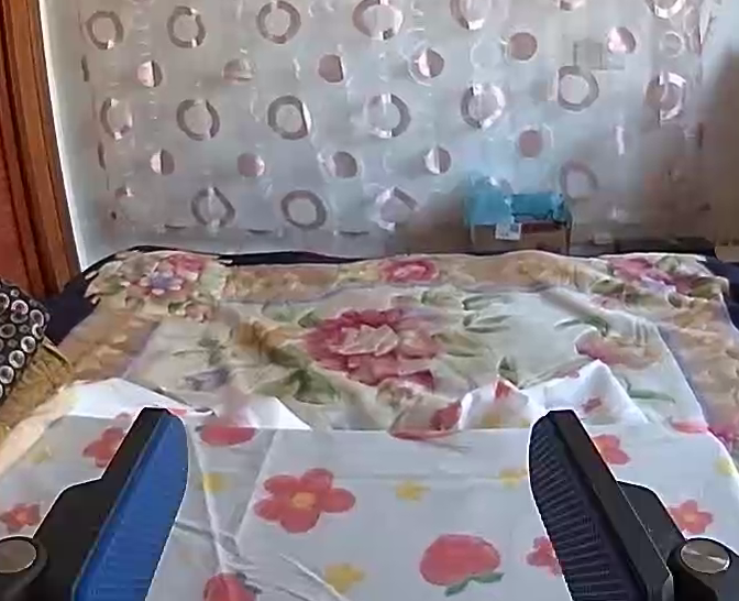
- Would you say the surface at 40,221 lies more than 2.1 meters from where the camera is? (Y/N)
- N.
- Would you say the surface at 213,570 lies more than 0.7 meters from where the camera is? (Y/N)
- N.
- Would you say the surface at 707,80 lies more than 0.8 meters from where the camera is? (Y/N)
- Y.
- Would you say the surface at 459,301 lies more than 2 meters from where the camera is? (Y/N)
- N.
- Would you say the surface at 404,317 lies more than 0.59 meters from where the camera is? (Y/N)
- Y.
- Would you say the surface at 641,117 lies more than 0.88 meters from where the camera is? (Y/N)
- Y.
